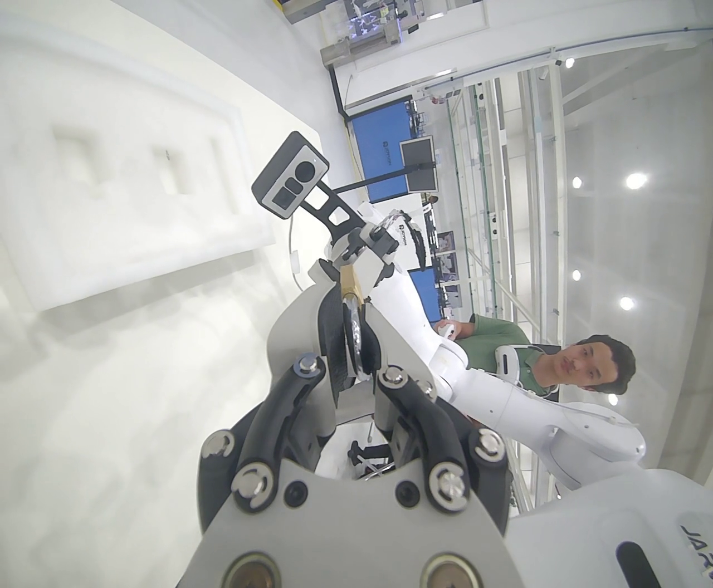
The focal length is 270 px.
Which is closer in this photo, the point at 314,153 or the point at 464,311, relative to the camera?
the point at 314,153

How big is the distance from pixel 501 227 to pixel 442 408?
208.50 inches

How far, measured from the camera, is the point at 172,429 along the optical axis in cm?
28.0

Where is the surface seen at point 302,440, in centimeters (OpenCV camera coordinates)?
(-1.6, 4.3, 8.3)

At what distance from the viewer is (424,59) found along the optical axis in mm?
2684

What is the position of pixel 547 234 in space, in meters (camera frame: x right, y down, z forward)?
(3.013, -1.111, 3.987)

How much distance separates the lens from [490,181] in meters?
4.29

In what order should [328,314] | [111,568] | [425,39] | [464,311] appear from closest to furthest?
[328,314], [111,568], [425,39], [464,311]

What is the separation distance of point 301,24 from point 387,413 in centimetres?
365.7

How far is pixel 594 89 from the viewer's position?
286.7cm

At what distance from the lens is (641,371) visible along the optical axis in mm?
3014

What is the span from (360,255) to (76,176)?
0.770 ft

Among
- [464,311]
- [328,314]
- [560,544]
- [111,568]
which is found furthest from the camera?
[464,311]

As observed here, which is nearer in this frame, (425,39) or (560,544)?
(560,544)

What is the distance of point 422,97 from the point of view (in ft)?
9.49

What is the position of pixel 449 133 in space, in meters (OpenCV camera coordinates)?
(1.569, -2.770, 4.173)

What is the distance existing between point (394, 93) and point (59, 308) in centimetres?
367.6

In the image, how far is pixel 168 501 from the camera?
261 mm

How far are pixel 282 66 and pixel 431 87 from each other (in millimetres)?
1721

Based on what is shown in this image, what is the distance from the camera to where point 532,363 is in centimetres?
103.9

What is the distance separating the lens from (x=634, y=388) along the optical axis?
10.192 feet

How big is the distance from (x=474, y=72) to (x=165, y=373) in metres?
3.80
